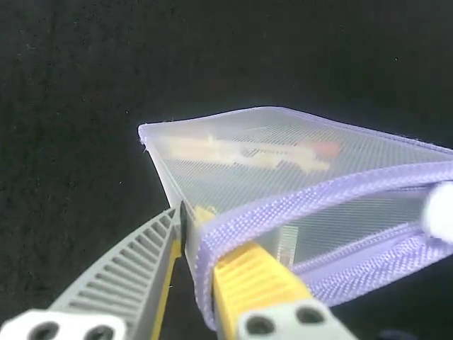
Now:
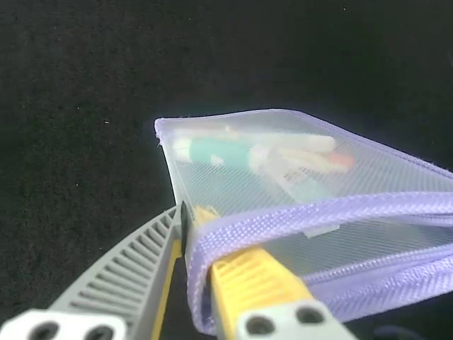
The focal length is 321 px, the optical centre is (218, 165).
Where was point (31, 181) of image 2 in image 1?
[77, 171]
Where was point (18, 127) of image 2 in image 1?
[73, 117]
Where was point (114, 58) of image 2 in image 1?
[176, 66]
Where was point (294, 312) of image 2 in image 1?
on the gripper
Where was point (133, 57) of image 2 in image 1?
[194, 68]
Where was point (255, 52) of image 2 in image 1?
[309, 81]
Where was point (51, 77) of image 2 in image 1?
[113, 74]
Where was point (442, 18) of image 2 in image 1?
out of view
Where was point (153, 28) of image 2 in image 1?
[217, 43]
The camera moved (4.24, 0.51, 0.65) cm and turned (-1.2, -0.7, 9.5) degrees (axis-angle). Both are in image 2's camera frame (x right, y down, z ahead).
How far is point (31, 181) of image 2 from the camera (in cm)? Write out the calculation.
Same point in image 1: (77, 171)
Lens distortion: small
With the camera's turn undone = (77, 171) rotated by (1.2, 0.7, -9.5) degrees = (84, 187)
Disparity in x = 84 - 31 = 53 px
Pixels from centre = 84 - 218 = -134 px
Depth = (focal length * move right - pixels from centre * move ahead) / disparity = (321 * 4.24 - (-134) * 0.65) / 53 = (1361.04 - (-87.1)) / 53 = 1448.14 / 53 = 27.3 cm
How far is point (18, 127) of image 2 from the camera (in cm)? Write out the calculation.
Same point in image 1: (73, 117)
Lens distortion: small
With the camera's turn undone = (73, 117) rotated by (1.2, 0.7, -9.5) degrees = (71, 135)
Disparity in x = 71 - 18 = 53 px
Pixels from centre = 71 - 218 = -147 px
Depth = (focal length * move right - pixels from centre * move ahead) / disparity = (321 * 4.24 - (-147) * 0.65) / 53 = (1361.04 - (-95.55)) / 53 = 1456.59 / 53 = 27.5 cm
